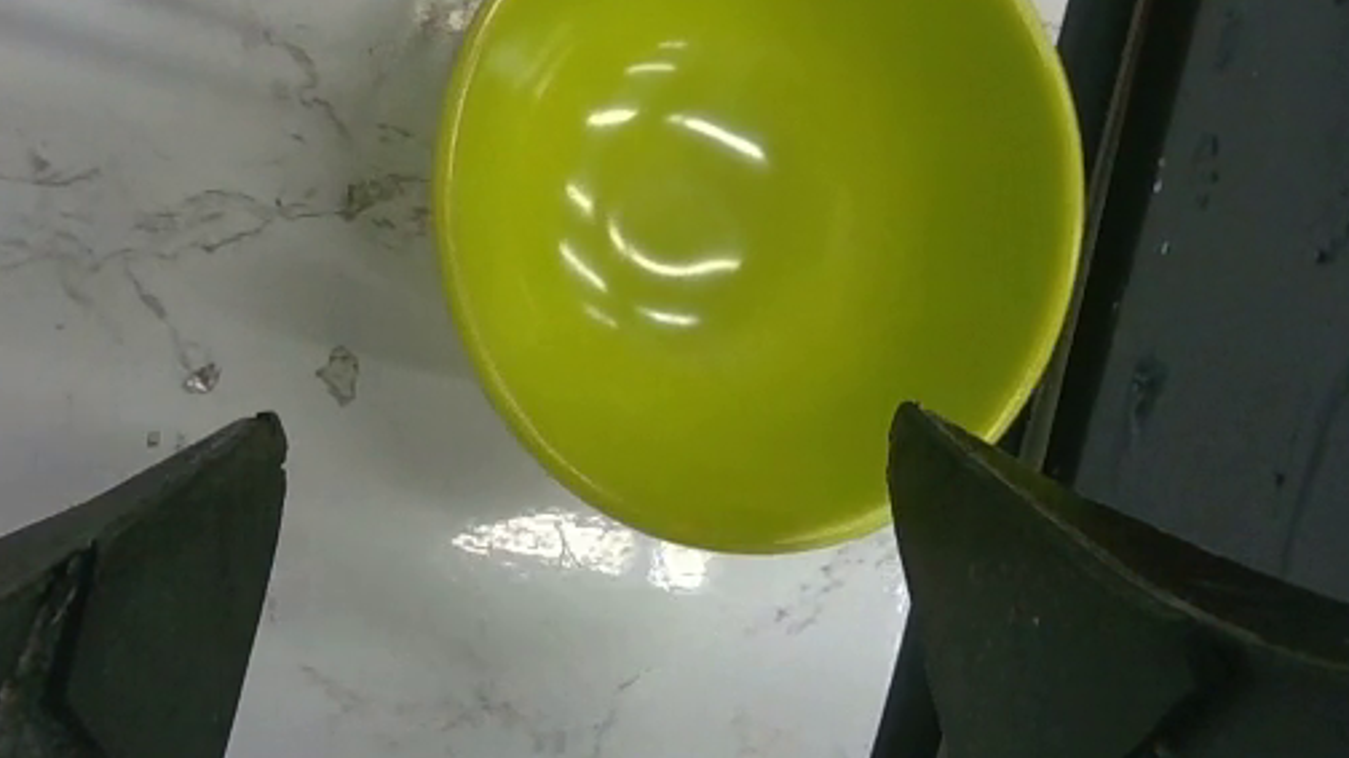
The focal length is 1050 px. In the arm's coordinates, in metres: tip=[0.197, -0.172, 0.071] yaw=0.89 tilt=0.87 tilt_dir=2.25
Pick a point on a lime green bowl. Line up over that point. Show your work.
Lime green bowl: pixel (758, 199)
Spot straight below the gripper: (568, 426)
Error right in the image ≈ 0.047 m
Error up in the image ≈ 0.038 m
Image right, in the arm's axes = (cos(yaw), sin(yaw)) = (cos(0.89), sin(0.89)) = (0.629, 0.777)
Image up, in the arm's axes = (-sin(yaw), cos(yaw)) = (-0.777, 0.629)
Move = error right × image right + error up × image up = 0.047 × (0.629, 0.777) + 0.038 × (-0.777, 0.629) = (0.000, 0.060) m
Goal = tip + move = (0.197, -0.172) + (0.000, 0.060) = (0.197, -0.112) m
Distance to move = √(0.000² + 0.060²) = 0.060 m
Lined up before moving (within 0.02 m)? 0.060 ≥ 0.02, so no
